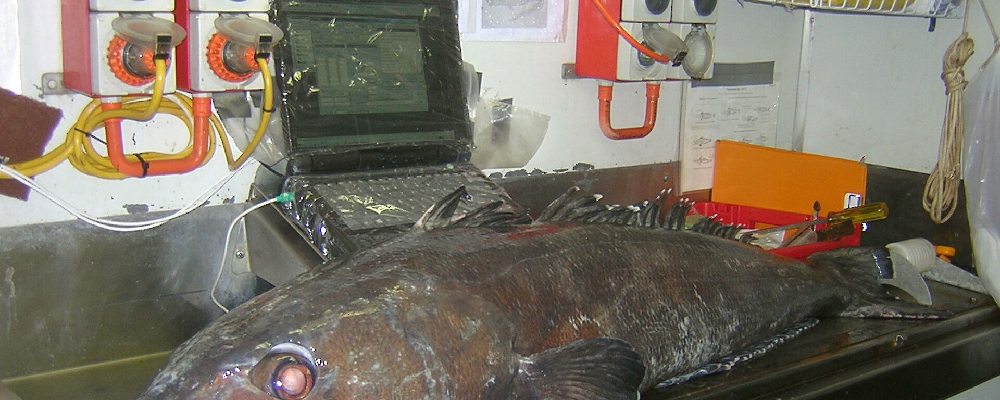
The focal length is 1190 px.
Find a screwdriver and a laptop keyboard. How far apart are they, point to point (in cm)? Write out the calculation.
Screwdriver: at (833, 219), depth ≈ 202.8 cm
Laptop keyboard: at (378, 202), depth ≈ 162.8 cm
Difference across the image ≈ 73.8 cm
Depth difference = 202.8 − 162.8 = 40.0 cm
Distance = √(difference across the image² + depth difference²) = √(73.8² + 40.0²) = 83.9 cm
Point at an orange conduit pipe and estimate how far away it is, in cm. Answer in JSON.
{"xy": [160, 164], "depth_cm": 169.4}
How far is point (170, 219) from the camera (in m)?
1.765
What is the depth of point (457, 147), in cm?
180.3
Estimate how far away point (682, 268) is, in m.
1.584
